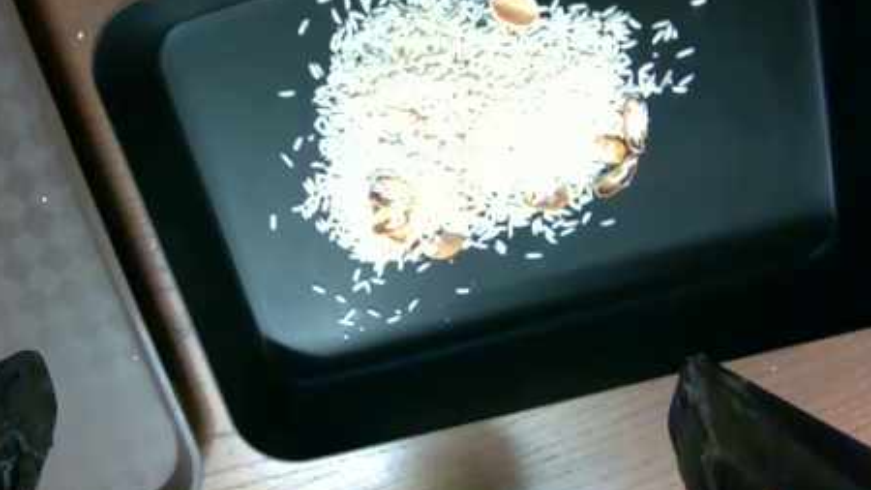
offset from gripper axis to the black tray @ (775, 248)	right 17.5 cm, down 6.3 cm
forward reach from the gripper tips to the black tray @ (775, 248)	15.5 cm
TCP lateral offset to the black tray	right 17.5 cm
